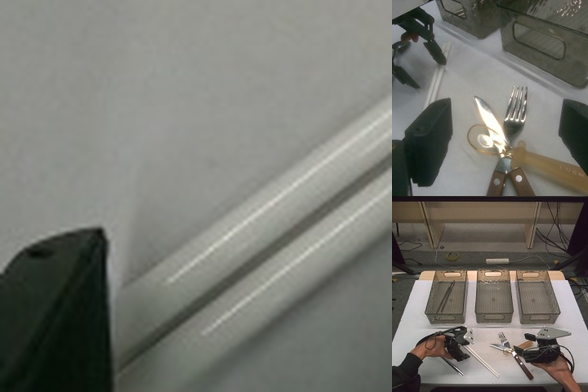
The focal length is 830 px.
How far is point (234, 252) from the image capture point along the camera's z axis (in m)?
0.11

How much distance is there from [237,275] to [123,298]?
0.02 m

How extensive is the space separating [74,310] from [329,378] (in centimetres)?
4.5

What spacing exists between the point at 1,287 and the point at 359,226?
0.05 meters

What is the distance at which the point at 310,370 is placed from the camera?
0.11 metres

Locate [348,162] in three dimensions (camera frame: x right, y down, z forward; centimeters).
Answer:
(2.1, -0.5, 11.2)

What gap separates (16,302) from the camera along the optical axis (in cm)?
7.9

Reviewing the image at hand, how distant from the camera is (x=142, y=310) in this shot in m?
0.12

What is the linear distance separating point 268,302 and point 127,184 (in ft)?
0.08

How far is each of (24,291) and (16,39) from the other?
0.05 metres

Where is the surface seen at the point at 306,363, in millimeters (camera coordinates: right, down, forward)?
(15, 23, 111)

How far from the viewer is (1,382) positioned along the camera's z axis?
6.6 cm

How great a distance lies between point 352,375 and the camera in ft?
0.36

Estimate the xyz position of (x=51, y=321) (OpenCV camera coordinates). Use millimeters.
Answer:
(-13, 12, 76)

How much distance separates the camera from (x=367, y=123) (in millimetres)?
111

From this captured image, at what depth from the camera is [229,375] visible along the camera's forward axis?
0.11 meters

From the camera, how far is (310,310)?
111 mm
